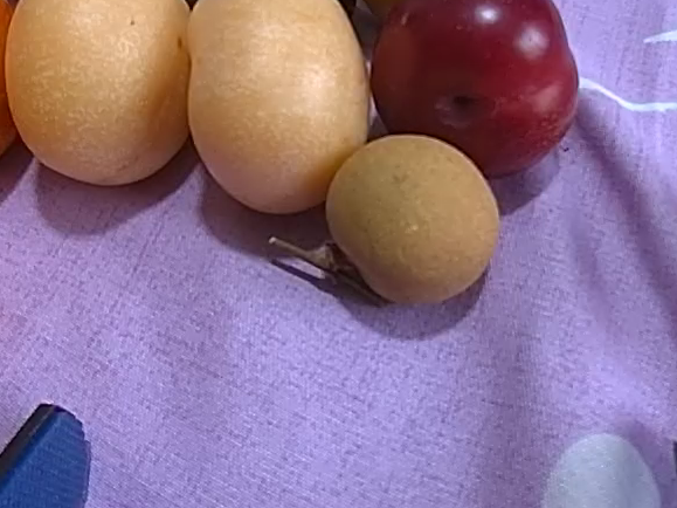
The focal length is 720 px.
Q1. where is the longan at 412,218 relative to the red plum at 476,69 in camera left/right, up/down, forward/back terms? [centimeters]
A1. 1.2 centimetres left / 2.6 centimetres down / 0.8 centimetres back

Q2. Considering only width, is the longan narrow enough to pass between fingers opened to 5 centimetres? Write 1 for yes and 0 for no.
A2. 1

